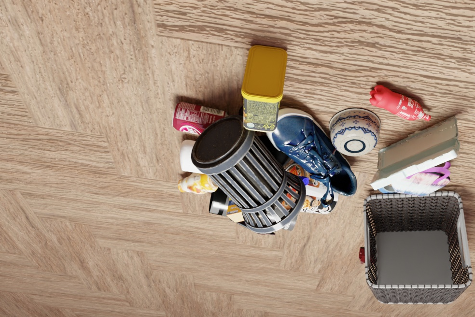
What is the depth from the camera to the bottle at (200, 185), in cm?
117.4
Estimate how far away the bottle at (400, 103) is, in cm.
90.3
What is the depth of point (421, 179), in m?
0.978
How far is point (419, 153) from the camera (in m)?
0.932
